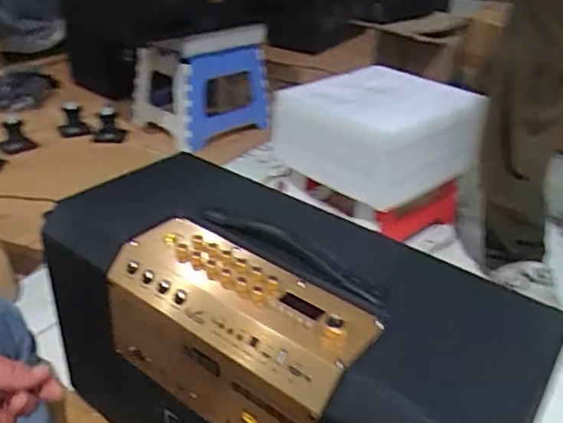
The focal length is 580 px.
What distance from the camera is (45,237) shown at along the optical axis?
0.721 meters

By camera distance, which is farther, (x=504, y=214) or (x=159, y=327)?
(x=504, y=214)

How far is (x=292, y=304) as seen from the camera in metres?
0.579

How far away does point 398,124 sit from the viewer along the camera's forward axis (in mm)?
1074

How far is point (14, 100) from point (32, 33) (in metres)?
0.272

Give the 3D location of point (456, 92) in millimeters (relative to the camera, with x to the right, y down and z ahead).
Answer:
(370, -251, 1216)

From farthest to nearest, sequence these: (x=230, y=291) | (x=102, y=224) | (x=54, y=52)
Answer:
(x=54, y=52)
(x=102, y=224)
(x=230, y=291)

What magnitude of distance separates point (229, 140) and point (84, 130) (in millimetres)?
436

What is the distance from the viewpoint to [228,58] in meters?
1.639

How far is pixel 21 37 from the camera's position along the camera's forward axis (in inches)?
78.69

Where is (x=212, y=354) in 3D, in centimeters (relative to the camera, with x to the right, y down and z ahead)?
(-6.8, 14.0, 56.7)

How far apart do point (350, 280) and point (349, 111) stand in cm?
62.6

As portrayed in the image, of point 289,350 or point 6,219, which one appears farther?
point 6,219

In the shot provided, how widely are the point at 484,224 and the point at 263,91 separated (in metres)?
0.872

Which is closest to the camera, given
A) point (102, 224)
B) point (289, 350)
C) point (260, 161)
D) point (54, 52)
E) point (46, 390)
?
point (46, 390)

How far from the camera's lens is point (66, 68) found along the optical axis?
2.204 m

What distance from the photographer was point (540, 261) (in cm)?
110.9

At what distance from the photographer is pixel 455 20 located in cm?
238.2

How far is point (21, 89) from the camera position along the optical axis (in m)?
1.939

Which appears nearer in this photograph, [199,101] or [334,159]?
[334,159]

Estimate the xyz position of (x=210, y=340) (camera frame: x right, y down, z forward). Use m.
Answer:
(-0.070, 0.127, 0.566)

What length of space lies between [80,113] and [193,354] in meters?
1.319

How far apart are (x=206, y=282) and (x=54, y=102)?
146.0 cm
